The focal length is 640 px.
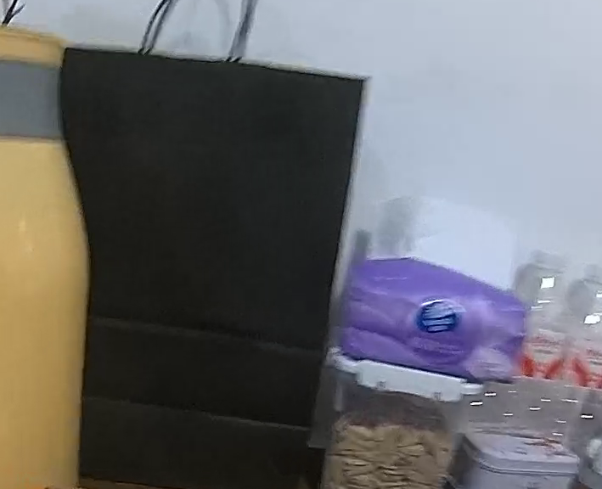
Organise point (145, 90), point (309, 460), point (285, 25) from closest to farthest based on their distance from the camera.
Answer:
point (145, 90) → point (309, 460) → point (285, 25)

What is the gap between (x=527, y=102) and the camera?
58.5 cm

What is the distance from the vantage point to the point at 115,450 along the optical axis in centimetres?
45.6

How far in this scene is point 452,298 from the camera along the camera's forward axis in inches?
17.79

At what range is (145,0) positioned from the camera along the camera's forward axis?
20.76 inches

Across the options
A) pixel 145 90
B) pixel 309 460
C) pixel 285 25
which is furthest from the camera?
pixel 285 25

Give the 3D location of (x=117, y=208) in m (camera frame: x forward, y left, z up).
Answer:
(0.449, 0.132, 0.029)

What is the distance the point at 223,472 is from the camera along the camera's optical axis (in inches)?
18.28

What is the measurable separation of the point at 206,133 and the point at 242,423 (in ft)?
0.71

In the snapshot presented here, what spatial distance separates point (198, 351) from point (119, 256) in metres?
0.09

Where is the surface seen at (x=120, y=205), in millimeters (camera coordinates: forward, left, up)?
(449, 129, 31)

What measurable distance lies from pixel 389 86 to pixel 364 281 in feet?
0.67

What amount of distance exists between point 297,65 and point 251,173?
6.05 inches

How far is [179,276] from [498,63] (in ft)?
1.20

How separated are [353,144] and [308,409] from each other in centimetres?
20.0

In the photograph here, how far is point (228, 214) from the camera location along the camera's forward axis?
0.45 meters

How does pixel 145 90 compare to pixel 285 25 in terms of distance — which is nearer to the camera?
pixel 145 90

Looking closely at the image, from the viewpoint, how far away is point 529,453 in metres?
0.50

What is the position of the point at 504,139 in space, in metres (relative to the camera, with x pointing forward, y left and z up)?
(0.586, -0.195, 0.106)

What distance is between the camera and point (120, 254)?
0.45 meters

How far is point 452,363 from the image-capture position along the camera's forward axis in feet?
1.48

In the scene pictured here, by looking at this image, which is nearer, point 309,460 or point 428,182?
point 309,460
